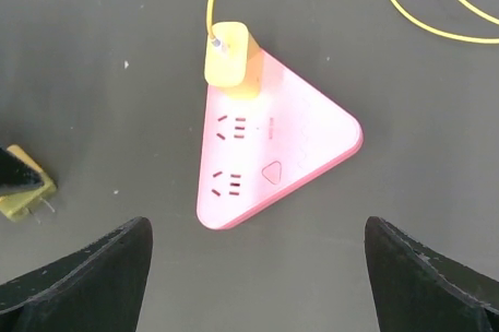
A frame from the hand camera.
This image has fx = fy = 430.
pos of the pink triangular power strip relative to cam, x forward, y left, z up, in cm [30.8, -0.3, 1.8]
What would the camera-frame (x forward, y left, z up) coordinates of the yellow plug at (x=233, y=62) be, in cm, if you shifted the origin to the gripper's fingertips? [12.6, 1.9, 8.7]
